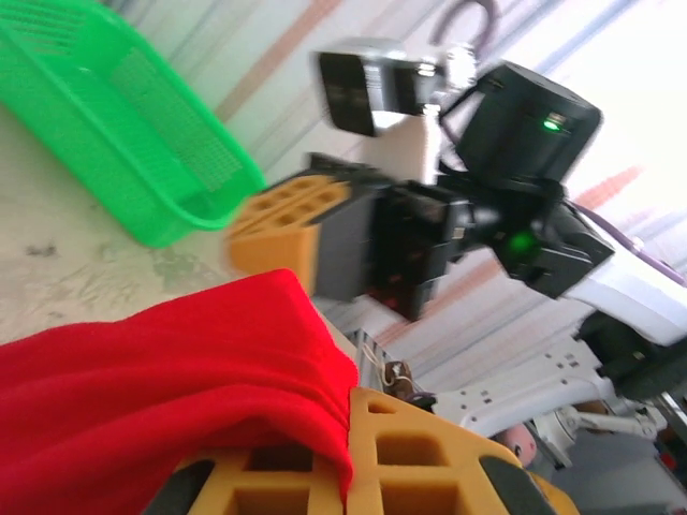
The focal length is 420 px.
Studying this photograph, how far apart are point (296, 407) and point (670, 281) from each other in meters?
0.442

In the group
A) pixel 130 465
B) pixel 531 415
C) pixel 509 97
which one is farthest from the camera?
pixel 531 415

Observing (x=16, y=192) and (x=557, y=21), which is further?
(x=557, y=21)

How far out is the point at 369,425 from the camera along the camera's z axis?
0.240ft

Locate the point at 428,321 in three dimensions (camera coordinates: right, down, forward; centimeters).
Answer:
(17.8, 13.2, 83.0)

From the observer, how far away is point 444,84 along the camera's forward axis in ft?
0.657

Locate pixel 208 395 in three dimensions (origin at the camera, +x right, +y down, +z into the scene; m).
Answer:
(-0.022, 0.023, 0.069)

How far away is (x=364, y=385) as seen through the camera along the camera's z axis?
0.727 meters

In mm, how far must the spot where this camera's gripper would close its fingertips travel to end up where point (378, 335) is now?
779

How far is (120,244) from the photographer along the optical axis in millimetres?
497

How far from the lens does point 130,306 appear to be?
0.455m

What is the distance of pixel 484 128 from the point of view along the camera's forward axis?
24.4 cm

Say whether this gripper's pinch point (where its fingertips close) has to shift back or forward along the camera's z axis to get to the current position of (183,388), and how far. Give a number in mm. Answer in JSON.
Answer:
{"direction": "back", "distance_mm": 21}

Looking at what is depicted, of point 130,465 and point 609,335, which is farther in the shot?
point 609,335

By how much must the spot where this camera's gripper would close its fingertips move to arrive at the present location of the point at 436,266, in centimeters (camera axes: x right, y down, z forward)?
(4.7, -2.8, 11.3)

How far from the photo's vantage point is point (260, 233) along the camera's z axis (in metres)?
0.183

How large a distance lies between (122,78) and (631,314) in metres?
0.753

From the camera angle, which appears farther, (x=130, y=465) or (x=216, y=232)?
(x=216, y=232)

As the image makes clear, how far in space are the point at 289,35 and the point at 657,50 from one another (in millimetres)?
554

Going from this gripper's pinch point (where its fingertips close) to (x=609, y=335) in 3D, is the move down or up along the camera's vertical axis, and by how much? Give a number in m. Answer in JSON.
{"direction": "down", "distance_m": 0.054}

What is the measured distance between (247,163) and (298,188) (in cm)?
49.5

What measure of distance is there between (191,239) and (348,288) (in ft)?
1.499

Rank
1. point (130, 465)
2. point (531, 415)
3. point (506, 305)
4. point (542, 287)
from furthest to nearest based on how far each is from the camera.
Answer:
point (506, 305) > point (531, 415) > point (542, 287) > point (130, 465)

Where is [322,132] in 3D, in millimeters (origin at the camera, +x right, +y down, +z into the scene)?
(-28, -210, 717)

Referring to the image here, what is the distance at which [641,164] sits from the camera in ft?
2.206

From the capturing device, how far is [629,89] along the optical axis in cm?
63.4

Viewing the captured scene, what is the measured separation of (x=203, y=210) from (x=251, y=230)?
0.512 metres
